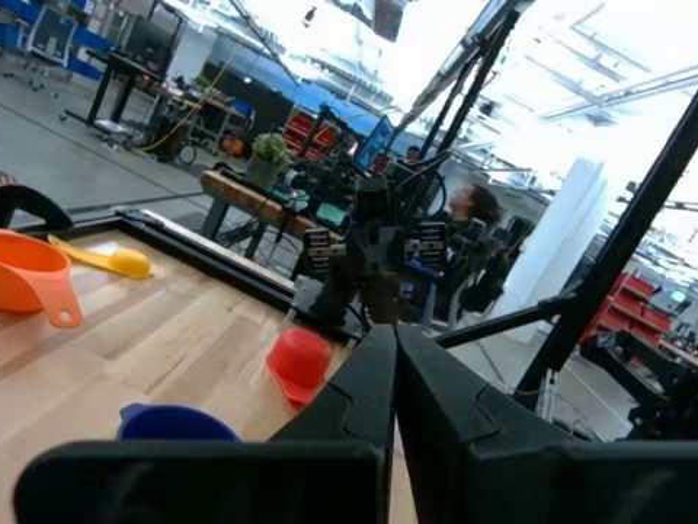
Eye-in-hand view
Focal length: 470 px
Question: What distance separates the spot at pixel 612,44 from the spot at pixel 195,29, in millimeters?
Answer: Best guess: 4260 mm.

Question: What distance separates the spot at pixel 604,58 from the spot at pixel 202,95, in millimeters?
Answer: Best guess: 4138 mm.

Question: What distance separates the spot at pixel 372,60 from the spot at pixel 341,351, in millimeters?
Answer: Best guess: 4867 mm.

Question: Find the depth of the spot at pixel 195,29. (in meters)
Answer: 5.146 m from the camera.

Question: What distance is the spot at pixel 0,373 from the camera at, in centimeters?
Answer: That's 36.0 cm.

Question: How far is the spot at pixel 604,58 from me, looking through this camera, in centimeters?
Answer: It's about 460.3 cm away.

